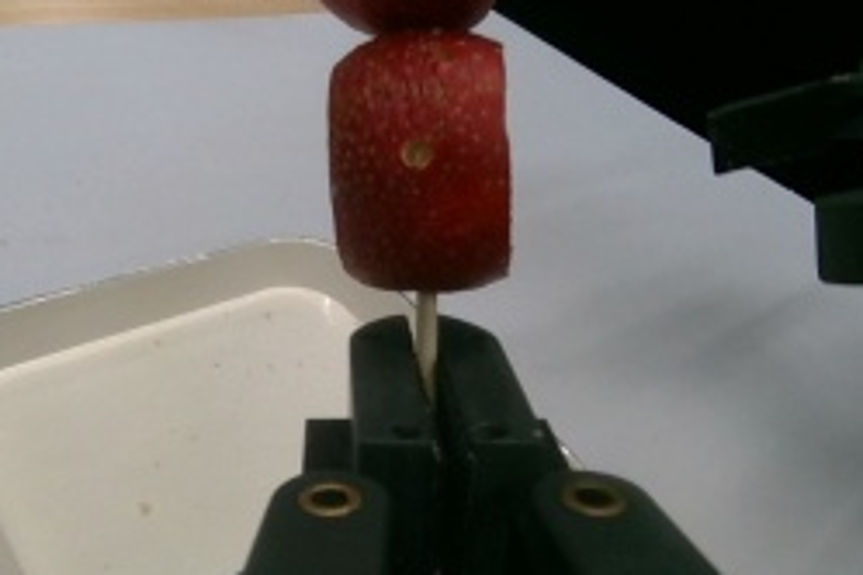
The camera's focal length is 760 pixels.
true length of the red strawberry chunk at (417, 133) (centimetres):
3
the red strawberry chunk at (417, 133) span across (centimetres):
2
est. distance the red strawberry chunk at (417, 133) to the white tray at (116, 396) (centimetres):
17
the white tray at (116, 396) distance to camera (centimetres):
22
